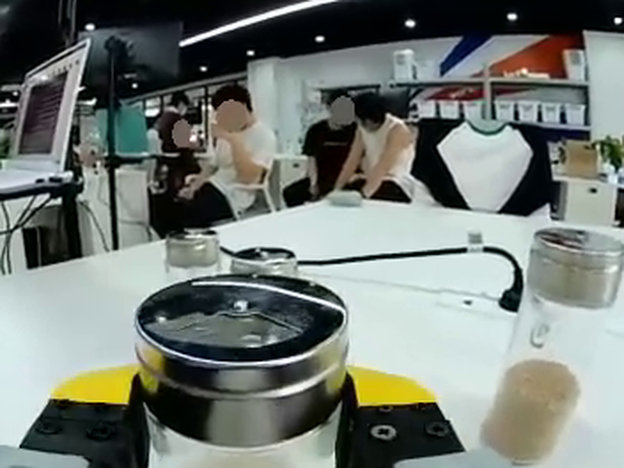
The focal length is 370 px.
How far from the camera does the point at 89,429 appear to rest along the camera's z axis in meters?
0.06

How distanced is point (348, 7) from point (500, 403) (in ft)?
17.27

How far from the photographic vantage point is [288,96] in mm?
6034

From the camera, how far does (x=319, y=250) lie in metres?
0.57

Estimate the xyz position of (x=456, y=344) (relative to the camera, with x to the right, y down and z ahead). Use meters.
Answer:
(0.126, 0.095, 0.295)

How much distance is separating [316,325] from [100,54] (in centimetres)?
196.4

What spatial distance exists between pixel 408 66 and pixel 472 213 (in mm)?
4430

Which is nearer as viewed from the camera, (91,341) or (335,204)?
(91,341)

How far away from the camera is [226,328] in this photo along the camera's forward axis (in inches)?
3.27

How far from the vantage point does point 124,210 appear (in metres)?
1.94

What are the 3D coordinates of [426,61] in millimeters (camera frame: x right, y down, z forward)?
(1741, -2413, 4816)

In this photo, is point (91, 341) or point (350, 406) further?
point (91, 341)

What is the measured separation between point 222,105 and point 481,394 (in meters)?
2.02

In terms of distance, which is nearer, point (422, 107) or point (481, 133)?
point (481, 133)

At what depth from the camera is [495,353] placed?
0.28 meters

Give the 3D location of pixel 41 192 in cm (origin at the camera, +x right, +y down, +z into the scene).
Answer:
(-41.7, -5.9, 46.9)

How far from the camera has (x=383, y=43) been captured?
16.409ft

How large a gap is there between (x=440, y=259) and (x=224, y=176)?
68.81 inches

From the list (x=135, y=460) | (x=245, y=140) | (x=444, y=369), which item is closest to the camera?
(x=135, y=460)

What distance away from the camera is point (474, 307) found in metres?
0.36

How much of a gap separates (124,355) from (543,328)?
0.28 metres

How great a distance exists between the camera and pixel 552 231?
168 mm

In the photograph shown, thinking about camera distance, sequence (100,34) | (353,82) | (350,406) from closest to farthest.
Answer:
(350,406) < (100,34) < (353,82)
